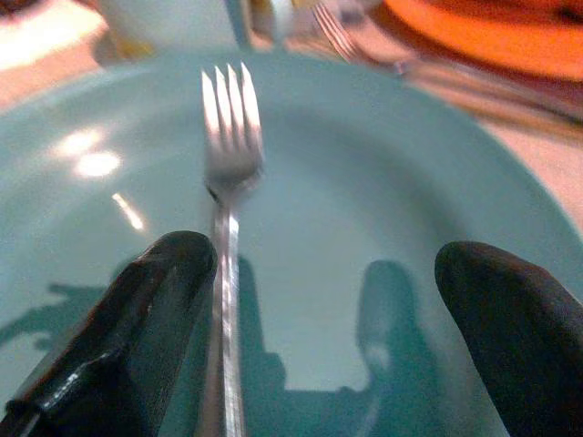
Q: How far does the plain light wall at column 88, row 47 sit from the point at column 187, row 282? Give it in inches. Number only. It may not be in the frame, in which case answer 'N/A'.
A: N/A
